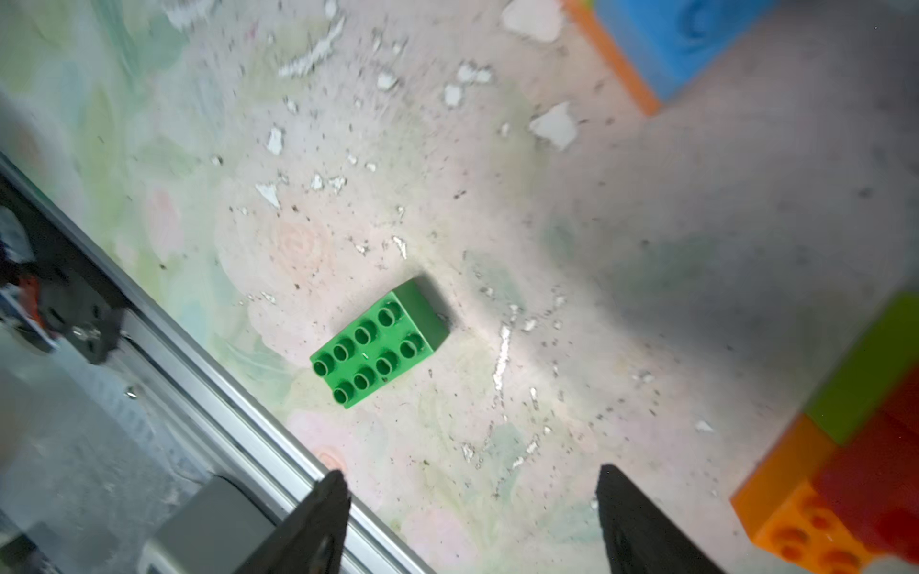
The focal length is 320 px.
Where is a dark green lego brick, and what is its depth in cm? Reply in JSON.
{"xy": [397, 333], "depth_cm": 14.6}
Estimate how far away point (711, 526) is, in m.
0.14
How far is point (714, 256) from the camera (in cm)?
11.7
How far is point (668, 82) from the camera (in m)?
0.10
